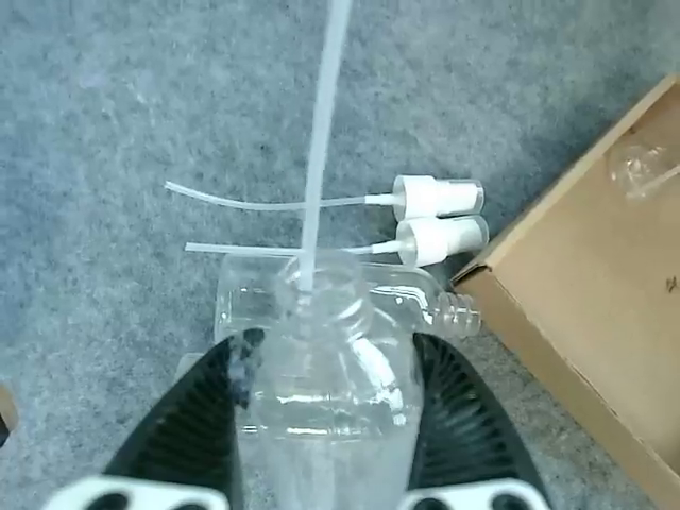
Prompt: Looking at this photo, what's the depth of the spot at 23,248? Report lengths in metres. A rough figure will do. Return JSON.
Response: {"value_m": 0.21}

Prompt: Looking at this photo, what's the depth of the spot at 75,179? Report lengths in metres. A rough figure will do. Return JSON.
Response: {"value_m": 0.22}

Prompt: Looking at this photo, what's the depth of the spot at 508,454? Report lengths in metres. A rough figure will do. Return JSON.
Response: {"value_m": 0.08}

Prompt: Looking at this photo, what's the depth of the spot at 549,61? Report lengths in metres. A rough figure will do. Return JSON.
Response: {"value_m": 0.28}

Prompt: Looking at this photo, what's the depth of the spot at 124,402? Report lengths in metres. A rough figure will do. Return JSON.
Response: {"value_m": 0.20}

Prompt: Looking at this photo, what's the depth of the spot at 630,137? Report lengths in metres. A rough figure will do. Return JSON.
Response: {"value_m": 0.27}

